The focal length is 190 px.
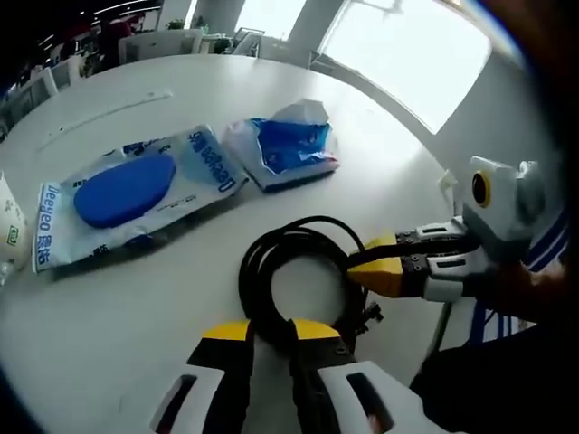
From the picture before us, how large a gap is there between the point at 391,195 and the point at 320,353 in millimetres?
291

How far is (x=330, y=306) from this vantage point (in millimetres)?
160

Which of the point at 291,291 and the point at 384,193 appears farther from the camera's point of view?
the point at 384,193

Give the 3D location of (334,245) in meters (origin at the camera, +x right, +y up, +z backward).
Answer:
(0.052, -0.016, -0.182)

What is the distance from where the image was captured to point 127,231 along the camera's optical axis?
0.413ft

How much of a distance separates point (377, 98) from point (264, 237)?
7.300ft

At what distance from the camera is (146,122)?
0.210 m

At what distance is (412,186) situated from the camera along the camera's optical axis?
1.109 ft

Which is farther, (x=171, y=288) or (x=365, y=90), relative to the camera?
(x=365, y=90)

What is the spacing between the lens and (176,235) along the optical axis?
15.1 centimetres

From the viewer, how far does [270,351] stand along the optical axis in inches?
5.07

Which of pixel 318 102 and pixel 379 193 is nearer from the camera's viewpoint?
pixel 318 102

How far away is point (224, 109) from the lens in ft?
0.883

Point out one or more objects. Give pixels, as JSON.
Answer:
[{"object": "coiled black cable", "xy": [293, 270]}]

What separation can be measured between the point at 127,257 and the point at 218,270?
0.284ft

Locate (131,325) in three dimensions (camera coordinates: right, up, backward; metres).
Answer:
(-0.118, -0.076, -0.103)

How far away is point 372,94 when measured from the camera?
1.528m

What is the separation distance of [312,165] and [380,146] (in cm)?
27.6
